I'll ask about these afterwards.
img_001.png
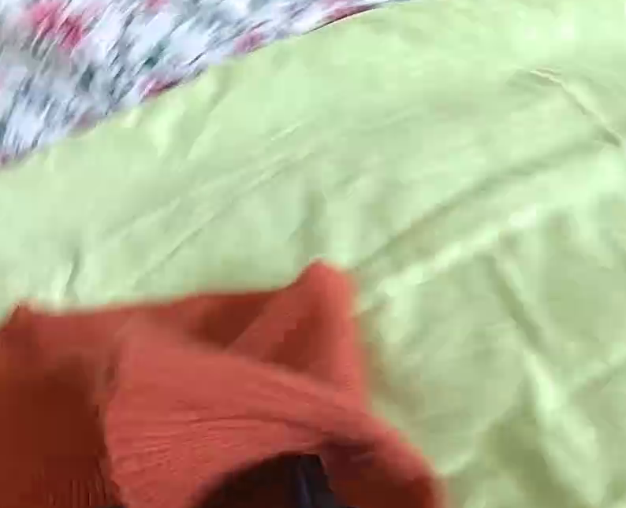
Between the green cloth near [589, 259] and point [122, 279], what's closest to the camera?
The green cloth near [589, 259] is closest.
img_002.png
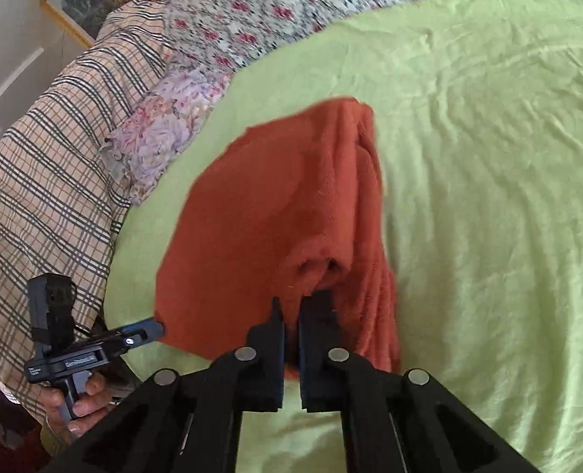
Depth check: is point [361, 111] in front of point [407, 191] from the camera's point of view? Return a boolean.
false
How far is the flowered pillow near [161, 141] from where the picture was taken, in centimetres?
Roughly 62.1 cm from the viewpoint.
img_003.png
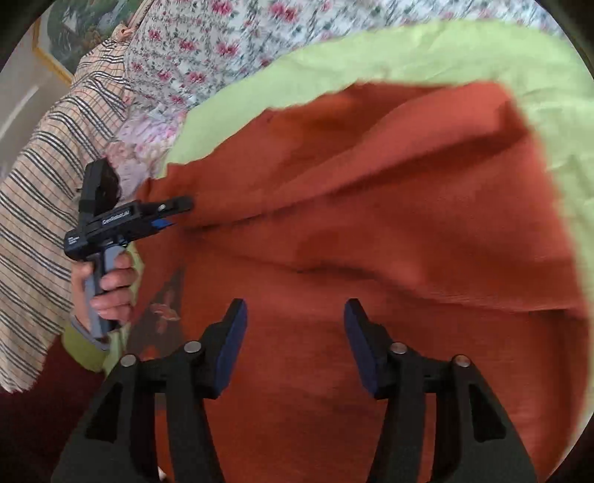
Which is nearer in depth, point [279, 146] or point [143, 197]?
Should be point [279, 146].
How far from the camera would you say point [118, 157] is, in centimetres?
The camera is 47.8 cm from point [118, 157].
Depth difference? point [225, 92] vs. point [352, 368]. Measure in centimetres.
About 29.1 cm further away.
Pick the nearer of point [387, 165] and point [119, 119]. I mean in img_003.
The nearer one is point [387, 165].
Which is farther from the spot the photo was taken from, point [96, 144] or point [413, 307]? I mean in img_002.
Looks like point [96, 144].
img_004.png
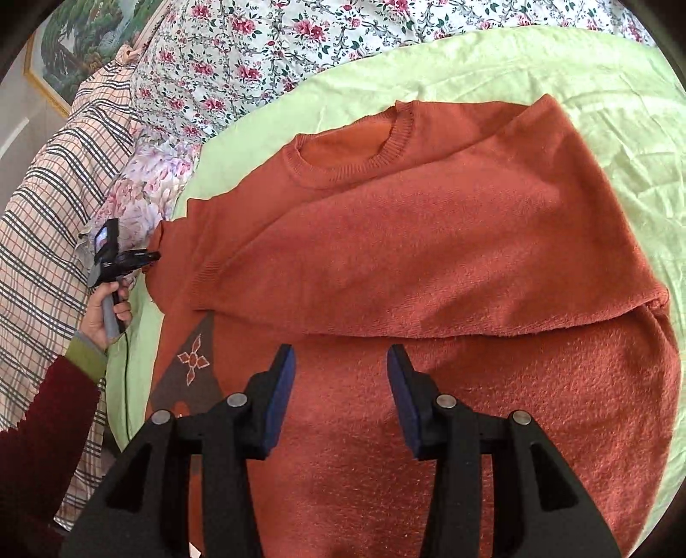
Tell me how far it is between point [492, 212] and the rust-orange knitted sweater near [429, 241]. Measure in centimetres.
About 4.5 cm, straight-line.
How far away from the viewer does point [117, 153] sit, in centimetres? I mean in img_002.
It's about 59.6 cm away.
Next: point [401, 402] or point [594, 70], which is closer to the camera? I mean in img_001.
The nearer one is point [401, 402].
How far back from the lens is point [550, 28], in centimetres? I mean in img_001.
It's 26.0 cm away.
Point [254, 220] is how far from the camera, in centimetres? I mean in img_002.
Its depth is about 20.0 cm.
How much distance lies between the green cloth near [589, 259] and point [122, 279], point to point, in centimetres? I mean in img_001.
21.2 cm or so.
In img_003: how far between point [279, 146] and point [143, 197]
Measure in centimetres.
It comes to 43.2 cm.
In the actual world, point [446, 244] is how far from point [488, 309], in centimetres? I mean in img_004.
Close to 4.7 cm.
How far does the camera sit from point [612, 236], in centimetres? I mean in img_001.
That's 16.1 cm.
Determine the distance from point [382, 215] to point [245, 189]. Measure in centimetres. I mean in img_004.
About 22.7 cm apart.
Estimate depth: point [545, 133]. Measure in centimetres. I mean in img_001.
20.7 cm.
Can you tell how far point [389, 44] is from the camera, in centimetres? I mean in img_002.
30.0 cm from the camera.
